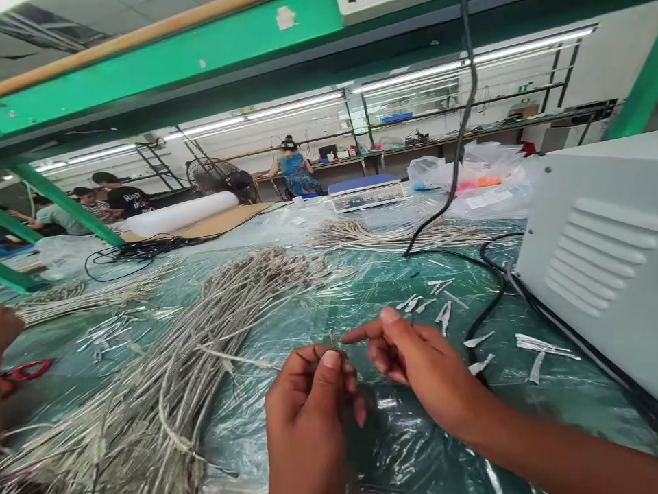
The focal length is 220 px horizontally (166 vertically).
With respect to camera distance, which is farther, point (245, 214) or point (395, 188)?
point (245, 214)

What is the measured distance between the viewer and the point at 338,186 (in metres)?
0.924

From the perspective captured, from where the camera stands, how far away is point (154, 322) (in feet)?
1.610

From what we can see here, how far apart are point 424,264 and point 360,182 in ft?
2.185

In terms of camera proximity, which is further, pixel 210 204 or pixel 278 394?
pixel 210 204

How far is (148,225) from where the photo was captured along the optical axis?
113.9 cm

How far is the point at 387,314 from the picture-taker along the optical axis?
0.179 meters

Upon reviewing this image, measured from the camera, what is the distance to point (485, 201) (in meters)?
0.605

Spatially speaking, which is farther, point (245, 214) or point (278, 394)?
point (245, 214)

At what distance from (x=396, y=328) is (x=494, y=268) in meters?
0.328

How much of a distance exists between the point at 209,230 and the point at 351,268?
844mm

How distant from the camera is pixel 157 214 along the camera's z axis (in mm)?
1175

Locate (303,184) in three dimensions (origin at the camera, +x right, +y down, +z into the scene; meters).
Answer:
(-0.290, -0.967, 2.585)

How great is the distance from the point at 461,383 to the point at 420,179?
879 mm

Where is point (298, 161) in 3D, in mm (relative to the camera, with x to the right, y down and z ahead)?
(-323, -1239, 2414)

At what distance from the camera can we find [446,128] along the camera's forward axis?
269.4cm

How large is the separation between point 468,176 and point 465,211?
0.301 m

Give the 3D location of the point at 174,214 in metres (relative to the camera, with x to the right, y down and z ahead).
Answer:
(-0.800, -0.221, 1.188)

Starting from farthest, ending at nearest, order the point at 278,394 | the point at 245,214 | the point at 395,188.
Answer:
the point at 245,214 > the point at 395,188 > the point at 278,394

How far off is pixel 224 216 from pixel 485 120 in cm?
357.0

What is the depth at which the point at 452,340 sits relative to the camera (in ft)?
0.883

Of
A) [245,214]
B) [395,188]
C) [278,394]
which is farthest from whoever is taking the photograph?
[245,214]

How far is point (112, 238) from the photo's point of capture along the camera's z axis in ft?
3.589
